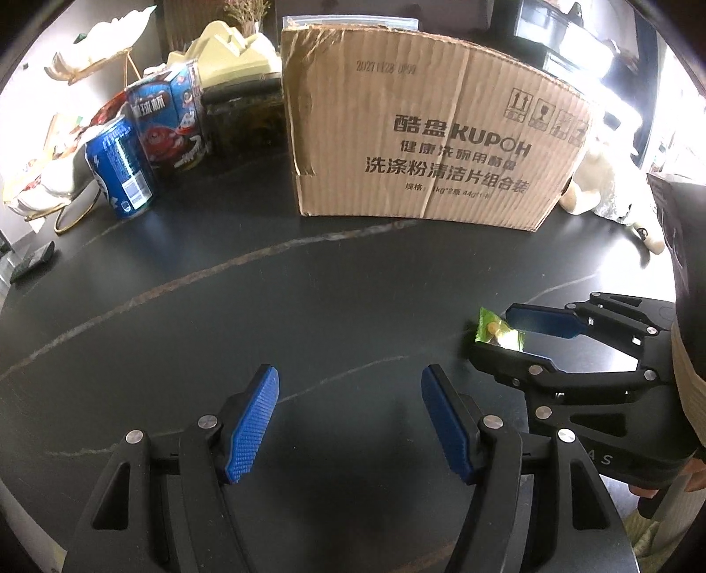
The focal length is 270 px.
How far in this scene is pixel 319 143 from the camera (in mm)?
152

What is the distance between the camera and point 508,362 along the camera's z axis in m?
0.118

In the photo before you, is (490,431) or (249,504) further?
(249,504)

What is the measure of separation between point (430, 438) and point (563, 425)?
7.8 centimetres

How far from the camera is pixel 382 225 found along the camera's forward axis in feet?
0.699

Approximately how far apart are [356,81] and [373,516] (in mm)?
235

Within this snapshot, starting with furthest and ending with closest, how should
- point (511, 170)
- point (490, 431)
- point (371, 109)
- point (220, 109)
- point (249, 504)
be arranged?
point (220, 109)
point (511, 170)
point (371, 109)
point (249, 504)
point (490, 431)

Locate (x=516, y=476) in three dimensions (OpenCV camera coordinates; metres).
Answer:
(0.043, 0.045, 0.049)

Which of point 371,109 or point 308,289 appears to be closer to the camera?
point 371,109

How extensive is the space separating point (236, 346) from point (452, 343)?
0.444 ft

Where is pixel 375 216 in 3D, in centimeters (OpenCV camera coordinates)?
(2.2, -6.9, 21.7)

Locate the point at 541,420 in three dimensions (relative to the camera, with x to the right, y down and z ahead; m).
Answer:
(0.071, 0.045, 0.074)

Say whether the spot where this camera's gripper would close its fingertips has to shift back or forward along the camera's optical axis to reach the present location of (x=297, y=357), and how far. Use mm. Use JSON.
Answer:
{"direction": "forward", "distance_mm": 24}

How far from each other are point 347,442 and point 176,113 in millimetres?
347

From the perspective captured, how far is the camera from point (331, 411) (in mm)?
139

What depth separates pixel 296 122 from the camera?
0.452 ft

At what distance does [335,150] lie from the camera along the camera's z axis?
0.157 meters

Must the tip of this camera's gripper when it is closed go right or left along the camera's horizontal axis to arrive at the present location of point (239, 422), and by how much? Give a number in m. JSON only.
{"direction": "left", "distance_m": 0.035}

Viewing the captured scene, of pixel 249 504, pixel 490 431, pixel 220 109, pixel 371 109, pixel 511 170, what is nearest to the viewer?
pixel 490 431

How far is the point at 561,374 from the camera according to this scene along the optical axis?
0.292 ft

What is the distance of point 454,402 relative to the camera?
3.37 inches

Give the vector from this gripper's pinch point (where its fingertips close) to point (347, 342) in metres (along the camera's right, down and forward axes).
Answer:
(-0.001, -0.009, 0.030)

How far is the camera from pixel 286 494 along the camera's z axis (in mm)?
113

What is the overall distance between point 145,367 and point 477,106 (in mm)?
274

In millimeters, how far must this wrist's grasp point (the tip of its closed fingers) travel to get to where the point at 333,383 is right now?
23

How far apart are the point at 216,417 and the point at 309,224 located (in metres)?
0.168

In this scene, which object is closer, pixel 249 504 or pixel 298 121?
pixel 249 504
